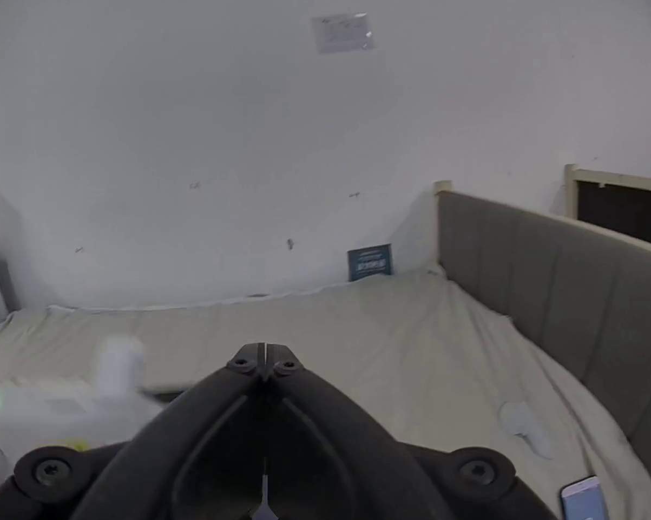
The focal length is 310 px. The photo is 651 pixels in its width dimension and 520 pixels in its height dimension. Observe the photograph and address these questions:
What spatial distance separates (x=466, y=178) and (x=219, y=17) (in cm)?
121.7

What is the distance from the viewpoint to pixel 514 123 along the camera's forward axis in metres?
1.17

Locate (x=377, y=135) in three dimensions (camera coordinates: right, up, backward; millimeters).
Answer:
(215, 473, -1124)

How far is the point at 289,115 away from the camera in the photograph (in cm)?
106.2

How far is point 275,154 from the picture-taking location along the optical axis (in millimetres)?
1100

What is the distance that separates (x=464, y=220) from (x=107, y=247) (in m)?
1.41

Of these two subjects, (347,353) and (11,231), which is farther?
(11,231)

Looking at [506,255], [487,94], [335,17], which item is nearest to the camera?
[506,255]

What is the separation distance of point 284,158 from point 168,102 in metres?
0.52

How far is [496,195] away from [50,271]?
2.18 meters

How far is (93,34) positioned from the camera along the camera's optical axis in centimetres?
81.0

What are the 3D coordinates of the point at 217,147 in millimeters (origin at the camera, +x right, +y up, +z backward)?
(-403, 425, -1062)

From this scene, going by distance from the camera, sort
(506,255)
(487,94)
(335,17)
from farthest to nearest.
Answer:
(487,94) → (335,17) → (506,255)

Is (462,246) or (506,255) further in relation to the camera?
(462,246)

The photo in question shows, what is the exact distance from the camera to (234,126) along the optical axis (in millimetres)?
1046

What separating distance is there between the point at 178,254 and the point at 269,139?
0.60 m

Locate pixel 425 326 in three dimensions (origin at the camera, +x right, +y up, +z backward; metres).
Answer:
(0.276, -0.183, -0.817)

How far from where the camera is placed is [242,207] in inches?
45.07

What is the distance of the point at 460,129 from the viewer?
3.787 ft

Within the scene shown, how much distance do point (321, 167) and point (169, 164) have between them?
1.986 feet

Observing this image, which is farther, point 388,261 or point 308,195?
point 388,261

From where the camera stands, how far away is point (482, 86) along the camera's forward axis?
1.11 m

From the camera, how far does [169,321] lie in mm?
1001
